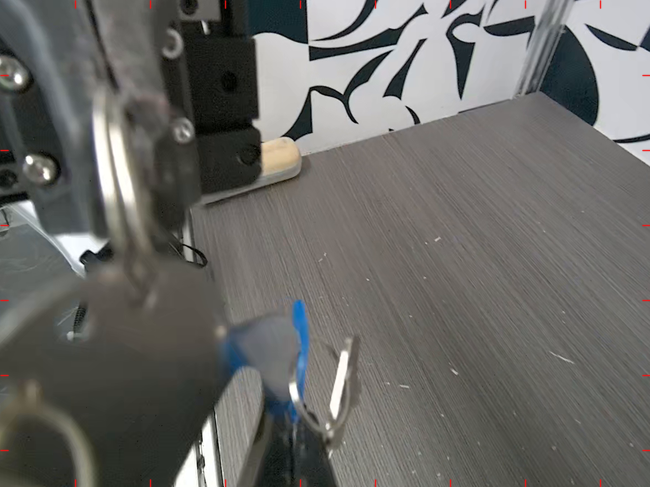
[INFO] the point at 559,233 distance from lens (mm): 541
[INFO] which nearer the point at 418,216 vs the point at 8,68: point at 8,68
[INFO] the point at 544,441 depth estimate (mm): 382
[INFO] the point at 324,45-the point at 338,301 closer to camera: point at 338,301
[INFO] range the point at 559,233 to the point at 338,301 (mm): 324
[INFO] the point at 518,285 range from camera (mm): 490
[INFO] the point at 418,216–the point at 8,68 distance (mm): 533
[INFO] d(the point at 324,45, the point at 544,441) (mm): 580
